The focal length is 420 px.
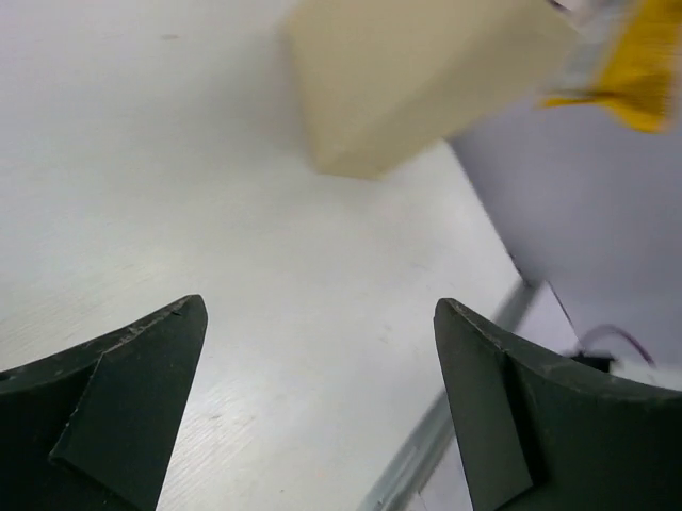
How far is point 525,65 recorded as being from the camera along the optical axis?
1.202 feet

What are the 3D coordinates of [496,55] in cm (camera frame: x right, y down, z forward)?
(13.6, -17.0, 34.5)

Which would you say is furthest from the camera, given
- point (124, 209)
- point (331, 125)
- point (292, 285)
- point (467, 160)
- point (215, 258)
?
point (467, 160)

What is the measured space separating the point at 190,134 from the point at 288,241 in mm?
137

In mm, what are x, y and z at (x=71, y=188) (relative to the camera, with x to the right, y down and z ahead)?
(-198, -54, 314)

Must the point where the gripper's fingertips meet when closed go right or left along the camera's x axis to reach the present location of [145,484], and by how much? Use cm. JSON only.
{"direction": "left", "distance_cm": 4.2}

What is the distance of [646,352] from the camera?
699 mm

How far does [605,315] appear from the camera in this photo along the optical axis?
2.353 ft

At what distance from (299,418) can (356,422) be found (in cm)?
6.7

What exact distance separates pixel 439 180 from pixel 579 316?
14.73 inches

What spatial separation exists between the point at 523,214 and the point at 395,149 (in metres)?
0.358

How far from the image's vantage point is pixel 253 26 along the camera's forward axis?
0.488m

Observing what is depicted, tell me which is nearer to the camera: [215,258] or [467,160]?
[215,258]

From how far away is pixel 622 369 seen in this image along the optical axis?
44.2cm

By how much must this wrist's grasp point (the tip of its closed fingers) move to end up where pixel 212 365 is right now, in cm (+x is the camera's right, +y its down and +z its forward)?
(-9.3, 7.0, 19.2)

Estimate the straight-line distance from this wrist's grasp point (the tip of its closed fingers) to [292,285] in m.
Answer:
0.267

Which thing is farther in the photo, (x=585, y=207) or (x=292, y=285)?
(x=585, y=207)

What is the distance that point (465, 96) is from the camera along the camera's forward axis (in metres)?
0.396

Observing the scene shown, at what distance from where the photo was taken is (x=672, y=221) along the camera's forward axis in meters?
0.599

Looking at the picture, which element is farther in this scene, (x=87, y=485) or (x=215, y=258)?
(x=215, y=258)

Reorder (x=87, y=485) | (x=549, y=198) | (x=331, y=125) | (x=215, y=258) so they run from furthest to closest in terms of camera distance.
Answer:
(x=549, y=198), (x=331, y=125), (x=215, y=258), (x=87, y=485)

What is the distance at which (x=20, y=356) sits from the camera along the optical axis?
0.266 metres

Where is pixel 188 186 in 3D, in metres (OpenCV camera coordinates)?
(-0.130, -0.065, 0.375)

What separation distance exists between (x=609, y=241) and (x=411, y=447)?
18.66 inches

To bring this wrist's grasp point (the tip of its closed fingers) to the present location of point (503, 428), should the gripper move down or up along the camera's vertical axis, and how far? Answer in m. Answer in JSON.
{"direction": "down", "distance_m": 0.019}

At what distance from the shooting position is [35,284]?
0.282 metres

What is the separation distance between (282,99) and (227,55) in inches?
2.92
